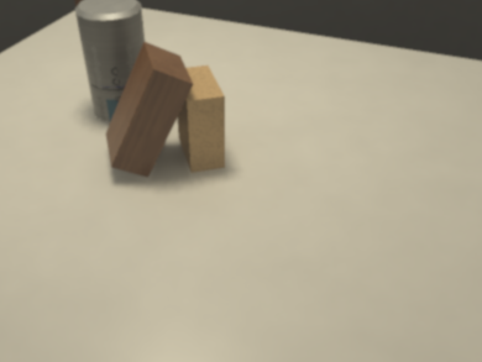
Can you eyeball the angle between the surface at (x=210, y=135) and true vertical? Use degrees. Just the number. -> 0
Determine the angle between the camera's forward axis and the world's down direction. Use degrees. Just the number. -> 53
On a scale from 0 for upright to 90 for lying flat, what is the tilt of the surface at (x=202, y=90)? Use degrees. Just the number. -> 90
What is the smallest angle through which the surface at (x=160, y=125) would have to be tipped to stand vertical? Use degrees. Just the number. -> 0
